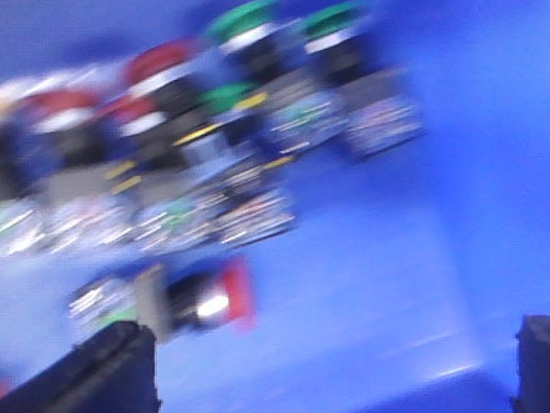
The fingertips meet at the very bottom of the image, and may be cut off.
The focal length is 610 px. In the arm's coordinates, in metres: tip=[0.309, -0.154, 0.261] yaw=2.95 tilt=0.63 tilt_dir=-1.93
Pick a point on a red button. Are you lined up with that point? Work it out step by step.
Red button: pixel (200, 300)
Where the gripper would land if lowered vertically: (264, 387)
Error right in the image: about -0.034 m
Error up in the image: about 0.039 m
Image right, in the arm's axes = (cos(yaw), sin(yaw)) = (cos(2.95), sin(2.95)) = (-0.982, 0.190)
Image up, in the arm's axes = (-sin(yaw), cos(yaw)) = (-0.190, -0.982)
Move = error right * image right + error up * image up = -0.034 * (-0.982, 0.190) + 0.039 * (-0.190, -0.982) = (0.026, -0.045) m
Target = tip + move = (0.309, -0.154) + (0.026, -0.045) = (0.335, -0.199) m
Length of the move = sqrt(0.026^2 + (-0.045)^2) = 0.052 m
Lined up (within 0.02 m)? 0.052 >= 0.02, so no
